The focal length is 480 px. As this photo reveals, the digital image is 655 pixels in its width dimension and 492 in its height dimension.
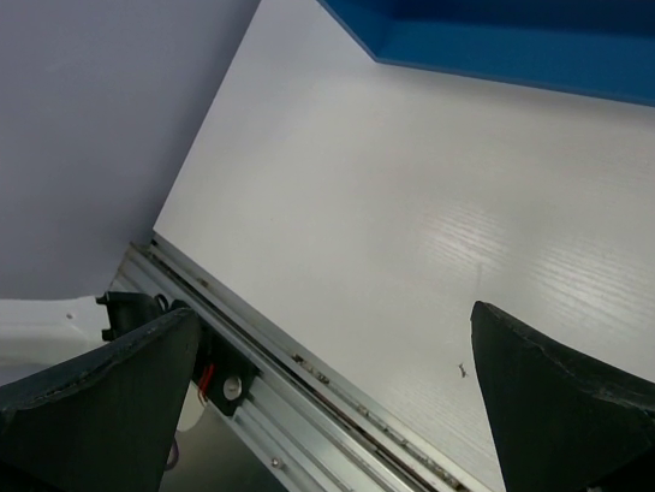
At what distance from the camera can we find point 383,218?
1.634ft

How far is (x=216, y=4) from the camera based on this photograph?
75.0 cm

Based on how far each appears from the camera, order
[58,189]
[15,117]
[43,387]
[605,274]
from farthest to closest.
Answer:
[58,189], [15,117], [605,274], [43,387]

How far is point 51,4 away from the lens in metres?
0.617

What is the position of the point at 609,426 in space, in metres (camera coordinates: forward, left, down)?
(0.067, -0.042, 0.027)

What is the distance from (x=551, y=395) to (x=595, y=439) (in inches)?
0.65

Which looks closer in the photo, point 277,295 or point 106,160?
point 277,295

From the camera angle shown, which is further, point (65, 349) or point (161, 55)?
point (161, 55)

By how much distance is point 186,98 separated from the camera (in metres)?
0.772

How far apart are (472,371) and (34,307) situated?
0.417 metres

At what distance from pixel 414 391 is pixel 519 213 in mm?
185

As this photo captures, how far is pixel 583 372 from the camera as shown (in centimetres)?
8.6

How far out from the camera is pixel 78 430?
0.085 metres

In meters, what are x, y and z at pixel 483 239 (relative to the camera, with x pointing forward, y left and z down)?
(0.423, -0.142, -0.005)

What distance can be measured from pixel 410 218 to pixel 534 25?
8.48 inches

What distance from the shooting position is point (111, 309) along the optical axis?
0.524 m

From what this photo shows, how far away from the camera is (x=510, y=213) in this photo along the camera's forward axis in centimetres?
41.5

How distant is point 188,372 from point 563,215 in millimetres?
348

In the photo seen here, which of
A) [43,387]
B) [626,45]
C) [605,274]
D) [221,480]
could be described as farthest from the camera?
[221,480]

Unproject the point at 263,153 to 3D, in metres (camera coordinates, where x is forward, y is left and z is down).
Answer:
(0.648, 0.085, -0.125)

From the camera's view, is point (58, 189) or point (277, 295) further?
point (58, 189)

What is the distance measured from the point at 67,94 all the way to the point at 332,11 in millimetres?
399

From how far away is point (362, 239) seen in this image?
0.507 m
